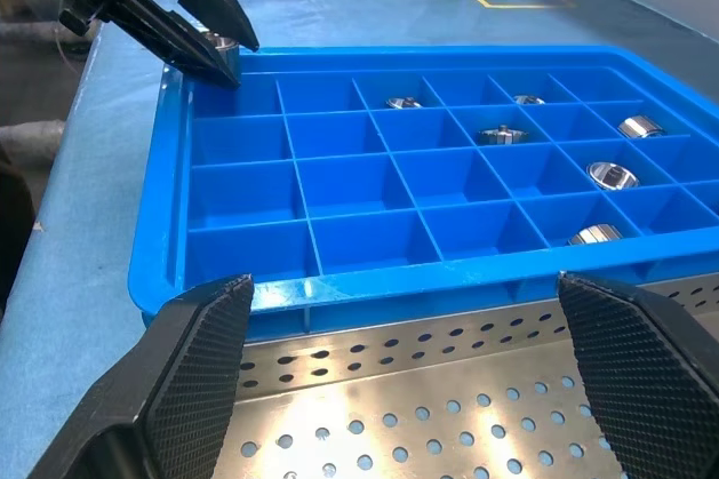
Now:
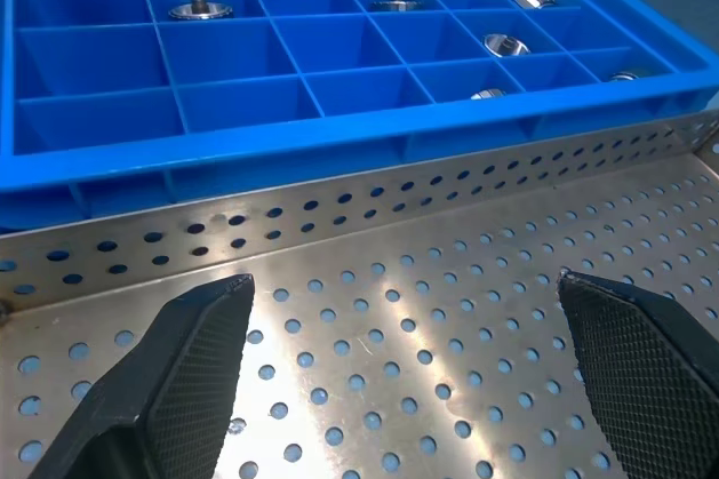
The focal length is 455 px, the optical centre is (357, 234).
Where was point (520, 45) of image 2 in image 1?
[628, 174]
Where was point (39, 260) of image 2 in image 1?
hidden
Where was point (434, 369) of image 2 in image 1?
out of view
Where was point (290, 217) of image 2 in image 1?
[404, 347]
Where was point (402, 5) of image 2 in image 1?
[509, 136]
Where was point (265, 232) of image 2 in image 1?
[380, 358]
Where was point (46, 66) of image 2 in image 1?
[206, 195]
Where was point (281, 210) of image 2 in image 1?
[397, 341]
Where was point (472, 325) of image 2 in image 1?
[583, 474]
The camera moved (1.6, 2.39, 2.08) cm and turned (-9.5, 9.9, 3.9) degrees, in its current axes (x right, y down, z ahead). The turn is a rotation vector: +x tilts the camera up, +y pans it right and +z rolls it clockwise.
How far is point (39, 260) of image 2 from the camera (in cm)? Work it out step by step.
Match in image 1: hidden, so can't triangulate
Estimated depth ≈ 15.9 cm
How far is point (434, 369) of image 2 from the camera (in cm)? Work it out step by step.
Match in image 1: out of view, so can't triangulate
Estimated depth ≈ 19.1 cm
